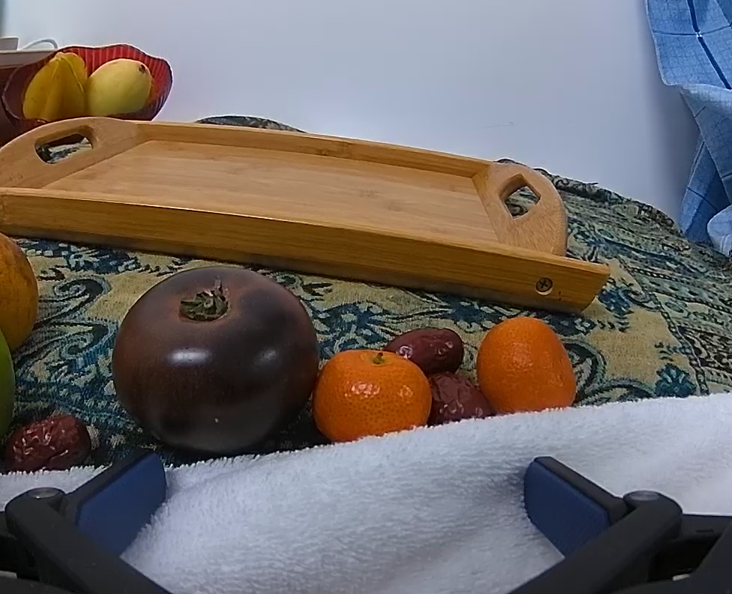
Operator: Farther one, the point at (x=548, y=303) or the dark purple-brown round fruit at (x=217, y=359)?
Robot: the point at (x=548, y=303)
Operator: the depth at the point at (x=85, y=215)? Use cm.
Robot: 26.3 cm
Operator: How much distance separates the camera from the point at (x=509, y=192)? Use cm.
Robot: 41.5 cm
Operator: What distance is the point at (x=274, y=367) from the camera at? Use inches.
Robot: 6.2 in
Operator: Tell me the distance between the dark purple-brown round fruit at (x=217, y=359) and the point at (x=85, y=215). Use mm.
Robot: 165 mm
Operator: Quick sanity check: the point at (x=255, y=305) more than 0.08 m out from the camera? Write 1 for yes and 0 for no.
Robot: 1
